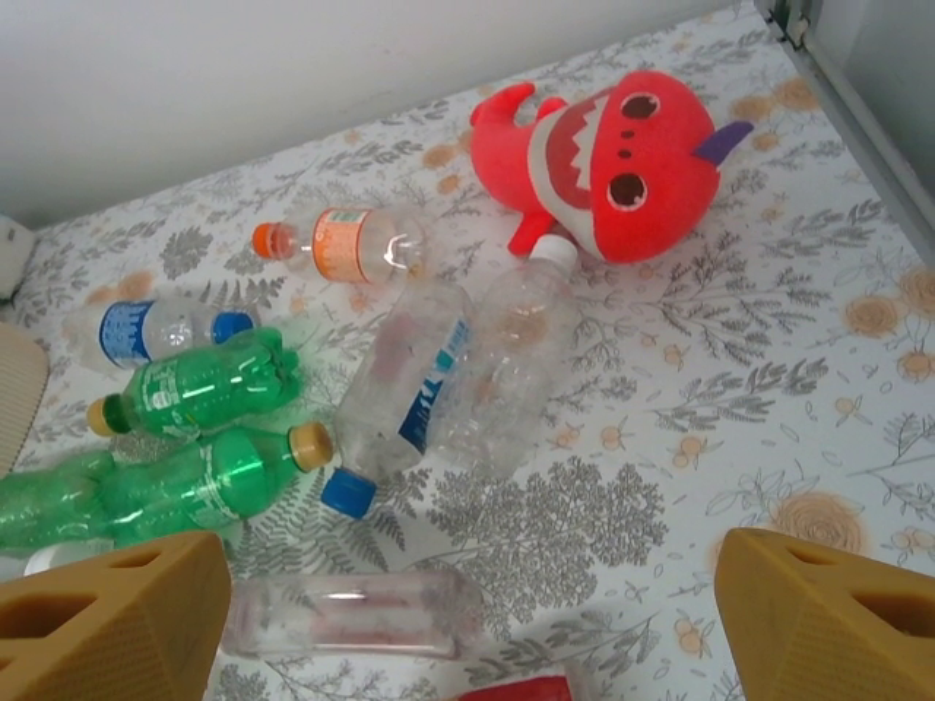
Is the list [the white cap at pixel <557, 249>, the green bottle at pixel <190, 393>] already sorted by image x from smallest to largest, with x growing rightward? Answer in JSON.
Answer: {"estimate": "no"}
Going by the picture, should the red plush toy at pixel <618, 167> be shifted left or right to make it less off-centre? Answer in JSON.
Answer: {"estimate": "left"}
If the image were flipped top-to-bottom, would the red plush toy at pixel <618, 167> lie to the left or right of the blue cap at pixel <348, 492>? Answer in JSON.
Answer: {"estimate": "right"}
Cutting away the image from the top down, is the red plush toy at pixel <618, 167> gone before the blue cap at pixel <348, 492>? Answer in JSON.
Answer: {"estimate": "yes"}
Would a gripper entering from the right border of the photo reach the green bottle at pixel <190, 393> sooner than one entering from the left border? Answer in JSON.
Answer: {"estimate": "no"}
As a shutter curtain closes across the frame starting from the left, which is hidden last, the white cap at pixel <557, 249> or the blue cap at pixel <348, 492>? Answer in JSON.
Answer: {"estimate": "the white cap"}
